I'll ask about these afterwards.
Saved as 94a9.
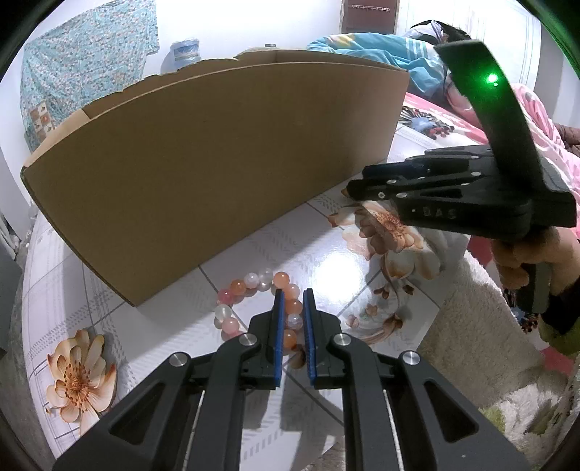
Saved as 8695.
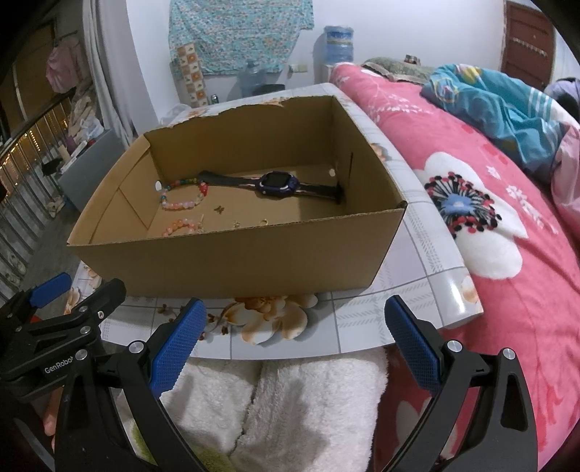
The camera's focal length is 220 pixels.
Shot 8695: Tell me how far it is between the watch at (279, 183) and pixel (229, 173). Approximately 10 centimetres.
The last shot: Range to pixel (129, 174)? Estimated at 24 centimetres.
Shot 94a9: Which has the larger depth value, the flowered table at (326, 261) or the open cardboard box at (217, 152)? Looks like the flowered table.
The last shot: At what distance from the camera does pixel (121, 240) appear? 22 centimetres or so.
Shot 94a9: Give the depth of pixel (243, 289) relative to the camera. Depth: 13 centimetres.
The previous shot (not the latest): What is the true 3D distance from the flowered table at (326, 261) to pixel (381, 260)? The distance is about 4 centimetres.
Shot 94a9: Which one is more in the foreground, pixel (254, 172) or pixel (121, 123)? Pixel (121, 123), by the look of it.
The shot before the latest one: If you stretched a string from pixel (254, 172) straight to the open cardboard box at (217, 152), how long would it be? It's about 3 centimetres.
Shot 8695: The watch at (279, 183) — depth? That's 29 centimetres.
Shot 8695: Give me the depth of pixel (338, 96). About 55 centimetres from the camera.
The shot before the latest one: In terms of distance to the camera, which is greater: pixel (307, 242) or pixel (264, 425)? Farther: pixel (307, 242)
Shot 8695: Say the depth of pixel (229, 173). 34 centimetres from the camera.
